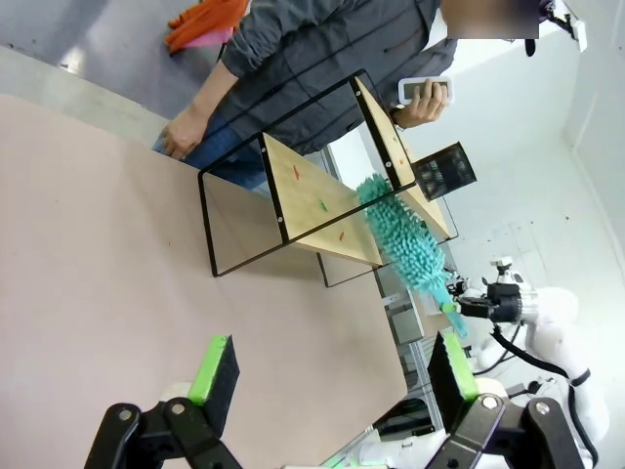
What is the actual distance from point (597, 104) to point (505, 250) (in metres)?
1.93

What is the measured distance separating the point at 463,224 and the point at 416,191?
374.9cm

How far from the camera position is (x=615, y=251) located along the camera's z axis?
9.430 feet

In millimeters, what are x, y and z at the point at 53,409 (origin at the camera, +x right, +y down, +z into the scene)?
(-290, 171, 278)

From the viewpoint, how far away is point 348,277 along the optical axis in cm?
110.3

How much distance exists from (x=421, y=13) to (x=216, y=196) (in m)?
0.57

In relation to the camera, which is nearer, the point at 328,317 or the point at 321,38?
the point at 321,38

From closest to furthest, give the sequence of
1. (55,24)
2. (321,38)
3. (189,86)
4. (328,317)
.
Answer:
(321,38) → (328,317) → (55,24) → (189,86)

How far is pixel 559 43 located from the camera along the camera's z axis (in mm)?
2102

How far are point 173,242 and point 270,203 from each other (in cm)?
36.3

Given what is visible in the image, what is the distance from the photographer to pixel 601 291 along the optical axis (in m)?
2.90

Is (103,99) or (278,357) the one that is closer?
(278,357)

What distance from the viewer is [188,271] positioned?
1.820 ft

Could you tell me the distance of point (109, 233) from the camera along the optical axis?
17.52 inches

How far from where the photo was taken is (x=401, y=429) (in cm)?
215.9

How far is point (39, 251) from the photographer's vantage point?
33.7 centimetres

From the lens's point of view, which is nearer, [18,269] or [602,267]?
[18,269]

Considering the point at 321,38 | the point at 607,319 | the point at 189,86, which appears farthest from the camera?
the point at 607,319

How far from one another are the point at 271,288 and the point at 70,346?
0.45 metres

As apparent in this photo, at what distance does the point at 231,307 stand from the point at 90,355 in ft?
0.93

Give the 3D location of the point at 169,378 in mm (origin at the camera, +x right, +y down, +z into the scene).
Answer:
(-207, 173, 436)

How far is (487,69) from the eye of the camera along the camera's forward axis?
7.917 feet

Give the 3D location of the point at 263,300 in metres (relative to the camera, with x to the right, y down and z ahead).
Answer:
(-0.113, 0.095, 0.693)
